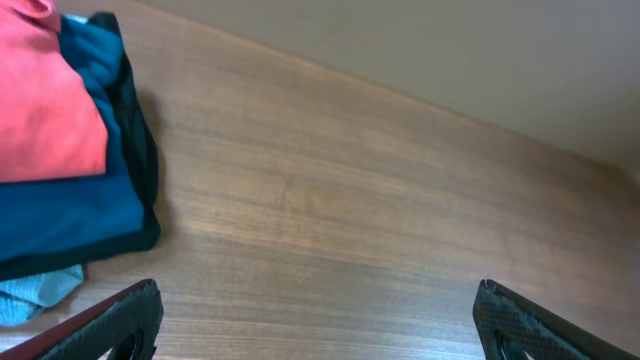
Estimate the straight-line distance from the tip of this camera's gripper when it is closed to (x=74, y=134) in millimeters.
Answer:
210

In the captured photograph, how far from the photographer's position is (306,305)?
0.347m

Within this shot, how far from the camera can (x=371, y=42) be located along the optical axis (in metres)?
0.565

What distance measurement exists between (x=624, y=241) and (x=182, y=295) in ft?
2.743

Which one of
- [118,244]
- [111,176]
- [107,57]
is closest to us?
[111,176]

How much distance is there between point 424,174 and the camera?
54.0 cm

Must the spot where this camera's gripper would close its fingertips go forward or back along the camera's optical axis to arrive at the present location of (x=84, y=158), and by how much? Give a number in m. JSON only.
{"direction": "forward", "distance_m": 0.124}

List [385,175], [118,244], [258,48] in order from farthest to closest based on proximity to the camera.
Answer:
1. [258,48]
2. [385,175]
3. [118,244]

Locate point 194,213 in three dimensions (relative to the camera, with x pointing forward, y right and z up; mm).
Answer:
(357, -139, -36)

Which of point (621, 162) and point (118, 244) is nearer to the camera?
point (118, 244)

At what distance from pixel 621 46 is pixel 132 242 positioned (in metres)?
0.798

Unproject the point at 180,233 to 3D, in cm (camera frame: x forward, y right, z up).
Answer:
(34.0, -14.7, -5.5)

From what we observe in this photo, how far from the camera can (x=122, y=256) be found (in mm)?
307

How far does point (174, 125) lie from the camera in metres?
0.413

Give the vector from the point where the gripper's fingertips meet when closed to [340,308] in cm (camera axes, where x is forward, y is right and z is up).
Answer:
(26.4, 2.3, -10.8)

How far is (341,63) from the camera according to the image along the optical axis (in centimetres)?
60.1

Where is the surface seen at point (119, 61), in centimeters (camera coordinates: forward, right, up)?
(32.2, -20.2, 12.0)

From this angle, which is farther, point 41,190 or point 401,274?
point 401,274

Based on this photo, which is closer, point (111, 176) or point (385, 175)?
point (111, 176)

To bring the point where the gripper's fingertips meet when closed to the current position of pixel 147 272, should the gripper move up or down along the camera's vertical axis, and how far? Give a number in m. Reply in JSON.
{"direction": "down", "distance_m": 0.054}

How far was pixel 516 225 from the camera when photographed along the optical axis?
21.95 inches

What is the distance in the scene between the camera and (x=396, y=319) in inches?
14.80

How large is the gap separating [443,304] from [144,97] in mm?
468

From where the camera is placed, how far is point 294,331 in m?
0.328

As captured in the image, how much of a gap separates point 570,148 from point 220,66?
81.9 cm

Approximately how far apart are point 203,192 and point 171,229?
0.186 feet

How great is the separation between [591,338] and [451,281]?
40.9cm
